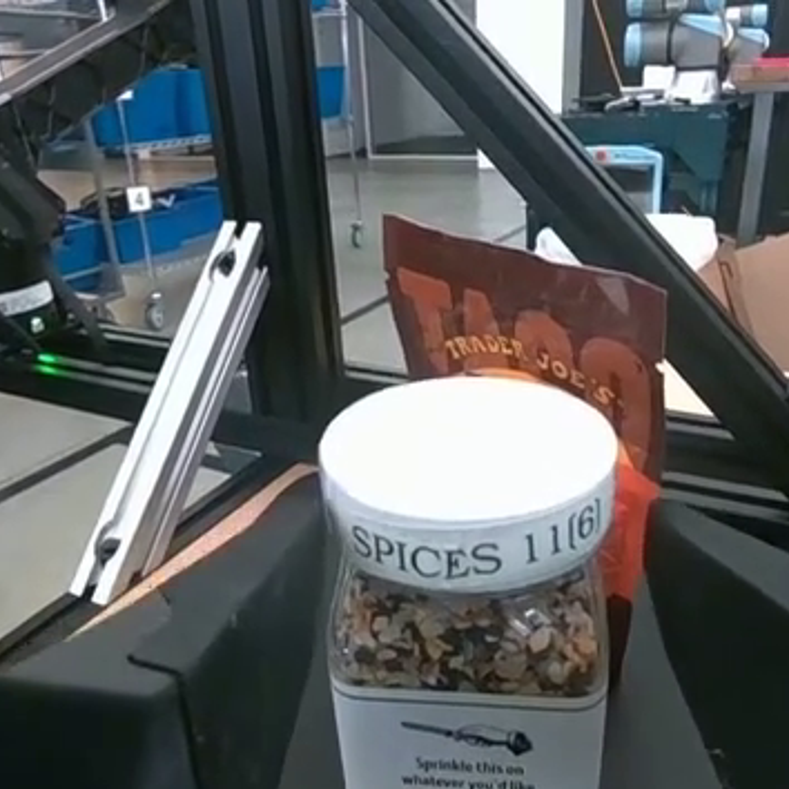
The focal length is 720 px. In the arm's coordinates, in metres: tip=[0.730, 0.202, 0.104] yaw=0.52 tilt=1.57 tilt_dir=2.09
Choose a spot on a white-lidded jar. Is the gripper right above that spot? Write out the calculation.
White-lidded jar: at (466, 573)
Spot straight below the gripper: (491, 528)
Gap right in the image ≈ -0.004 m
Gap up in the image ≈ -0.016 m
Image right, in the arm's axes = (cos(yaw), sin(yaw)) = (cos(0.52), sin(0.52)) = (0.868, 0.497)
Image up, in the arm's axes = (-sin(yaw), cos(yaw)) = (-0.497, 0.868)
Move = gap right · image right + gap up · image up = -0.004 · (0.868, 0.497) + (-0.016) · (-0.497, 0.868) = (0.004, -0.016) m
Target = tip + move = (0.730, 0.202) + (0.004, -0.016) = (0.734, 0.186) m
Distance to move = √(0.004² + (-0.016)²) = 0.016 m
Lined up (within 0.02 m)? 0.016 < 0.02, so yes
